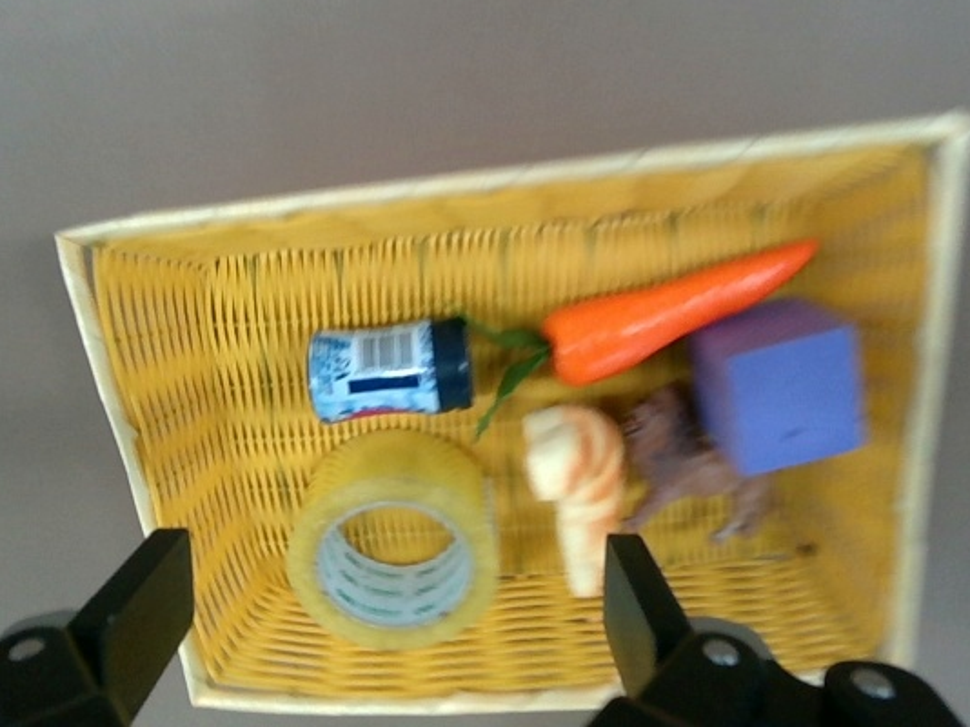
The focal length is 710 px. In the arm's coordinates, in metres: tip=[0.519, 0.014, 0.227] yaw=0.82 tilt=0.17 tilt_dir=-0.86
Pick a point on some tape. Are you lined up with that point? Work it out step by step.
Tape: pixel (396, 558)
Going straight down, the gripper lands at: (434, 294)
Gap right in the picture ~ -0.026 m
Gap up in the picture ~ -0.166 m
Picture right, in the arm's axes = (cos(yaw), sin(yaw)) = (cos(0.82), sin(0.82)) = (0.682, 0.731)
Picture up, in the arm's axes = (-sin(yaw), cos(yaw)) = (-0.731, 0.682)
Move = gap right * picture right + gap up * picture up = -0.026 * (0.682, 0.731) + (-0.166) * (-0.731, 0.682) = (0.104, -0.132) m
Goal = tip + move = (0.519, 0.014) + (0.104, -0.132) = (0.623, -0.118) m
Distance to move = sqrt(0.104**2 + (-0.132)**2) = 0.168 m
Lined up (within 0.02 m)? 0.168 >= 0.02, so no
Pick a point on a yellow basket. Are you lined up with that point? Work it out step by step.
Yellow basket: pixel (502, 182)
Going straight down, the gripper lands at: (434, 294)
Gap right in the picture ~ 0.031 m
Gap up in the picture ~ 0.067 m
Picture right, in the arm's axes = (cos(yaw), sin(yaw)) = (cos(0.82), sin(0.82)) = (0.682, 0.731)
Picture up, in the arm's axes = (-sin(yaw), cos(yaw)) = (-0.731, 0.682)
Move = gap right * picture right + gap up * picture up = 0.031 * (0.682, 0.731) + 0.067 * (-0.731, 0.682) = (-0.028, 0.068) m
Goal = tip + move = (0.519, 0.014) + (-0.028, 0.068) = (0.491, 0.082) m
Distance to move = sqrt((-0.028)**2 + 0.068**2) = 0.074 m
Lined up (within 0.02 m)? 0.074 >= 0.02, so no
